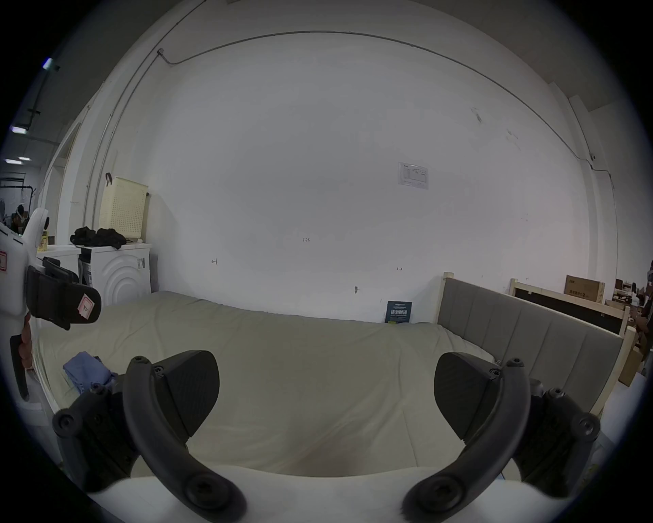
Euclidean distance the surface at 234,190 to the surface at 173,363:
135.1 cm
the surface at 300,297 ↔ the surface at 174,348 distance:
79.2 cm
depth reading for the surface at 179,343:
58.1 cm
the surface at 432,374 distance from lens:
56.1 cm
